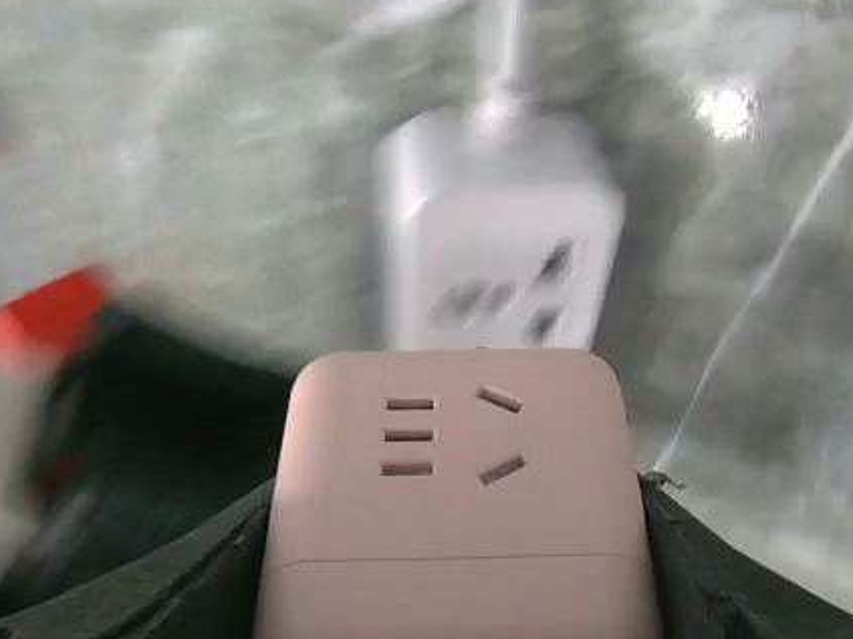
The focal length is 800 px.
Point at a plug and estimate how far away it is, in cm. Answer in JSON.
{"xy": [456, 633], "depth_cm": 10.4}
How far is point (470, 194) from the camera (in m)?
0.165
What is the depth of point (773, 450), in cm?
21.2
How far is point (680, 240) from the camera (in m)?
0.194
